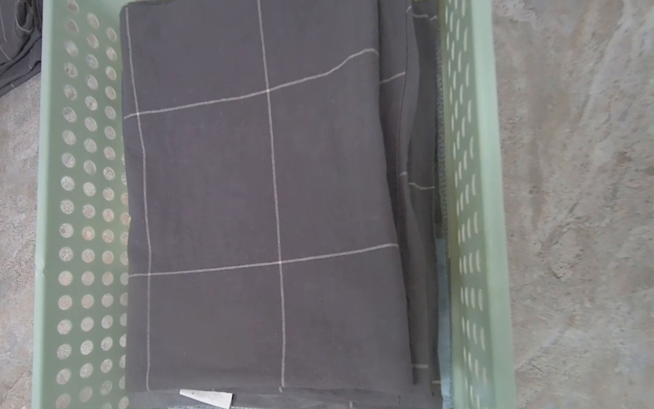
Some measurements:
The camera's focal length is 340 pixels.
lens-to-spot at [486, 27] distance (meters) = 0.14
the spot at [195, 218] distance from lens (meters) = 0.20
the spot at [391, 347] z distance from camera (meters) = 0.16
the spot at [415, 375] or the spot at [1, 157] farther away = spot at [1, 157]
